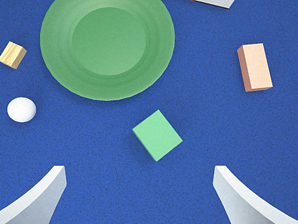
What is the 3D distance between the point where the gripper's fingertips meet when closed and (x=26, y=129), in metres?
0.28

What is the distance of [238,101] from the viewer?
0.36 meters

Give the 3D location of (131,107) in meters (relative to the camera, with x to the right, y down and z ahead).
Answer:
(-0.031, -0.008, 0.340)

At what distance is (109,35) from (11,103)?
198 millimetres

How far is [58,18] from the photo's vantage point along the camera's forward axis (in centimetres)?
34.2

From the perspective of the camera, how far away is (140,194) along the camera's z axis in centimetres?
31.7

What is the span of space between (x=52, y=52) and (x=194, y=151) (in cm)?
29.4

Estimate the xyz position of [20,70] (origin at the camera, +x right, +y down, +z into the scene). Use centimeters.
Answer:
(-22.7, -7.3, 33.6)

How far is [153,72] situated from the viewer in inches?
13.24

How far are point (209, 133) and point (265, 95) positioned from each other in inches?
4.90

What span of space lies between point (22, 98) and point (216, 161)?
0.33 meters

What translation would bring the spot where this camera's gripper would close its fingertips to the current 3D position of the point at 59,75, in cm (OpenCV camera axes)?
(-14.3, -10.3, 19.4)

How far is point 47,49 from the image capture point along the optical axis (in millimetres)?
328

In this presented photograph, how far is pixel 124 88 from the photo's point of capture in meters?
0.33

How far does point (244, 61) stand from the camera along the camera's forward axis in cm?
35.5

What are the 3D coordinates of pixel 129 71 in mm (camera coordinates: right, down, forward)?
(-34, -70, 345)

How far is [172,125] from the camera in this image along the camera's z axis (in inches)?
13.39

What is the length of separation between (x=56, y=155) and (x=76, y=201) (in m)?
0.08

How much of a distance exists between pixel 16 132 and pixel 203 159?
31.6 centimetres

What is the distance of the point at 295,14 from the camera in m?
0.40
